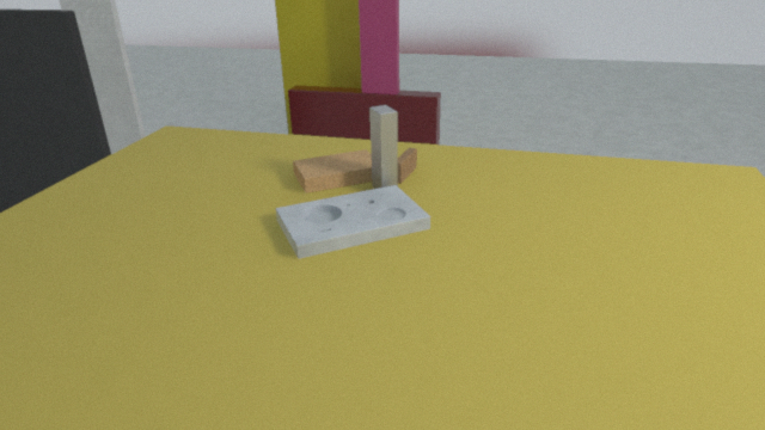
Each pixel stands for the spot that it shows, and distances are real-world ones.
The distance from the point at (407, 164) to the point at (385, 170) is 7 centimetres.
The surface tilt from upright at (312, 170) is 90°.
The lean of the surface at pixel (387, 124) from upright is 0°.
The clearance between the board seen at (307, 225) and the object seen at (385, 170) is 1 centimetre.
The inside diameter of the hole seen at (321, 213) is 5 centimetres.
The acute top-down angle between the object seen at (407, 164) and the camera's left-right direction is 67°.
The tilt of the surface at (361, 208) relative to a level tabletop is 1°.
